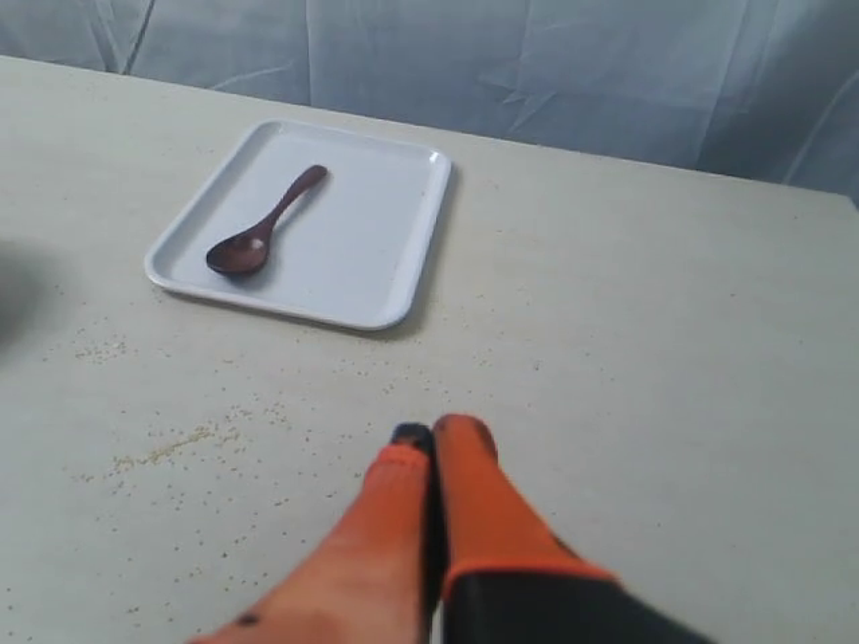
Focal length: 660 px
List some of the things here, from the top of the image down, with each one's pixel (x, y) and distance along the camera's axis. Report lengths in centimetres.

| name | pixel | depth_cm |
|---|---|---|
| brown wooden spoon | [247, 251] | 49.1 |
| white tray | [352, 252] | 52.2 |

